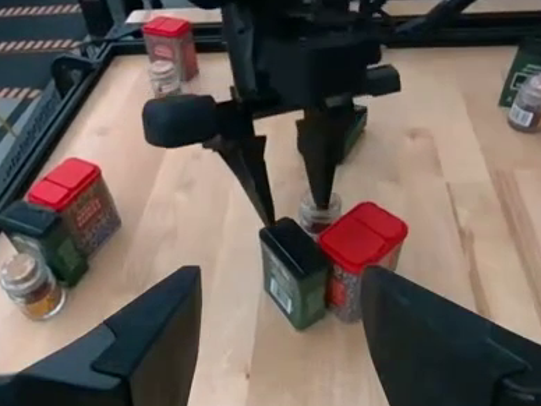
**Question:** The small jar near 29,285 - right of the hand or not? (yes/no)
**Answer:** No.

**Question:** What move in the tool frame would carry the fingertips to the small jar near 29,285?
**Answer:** 0.191 m left, then 0.137 m down, then 0.250 m forward.

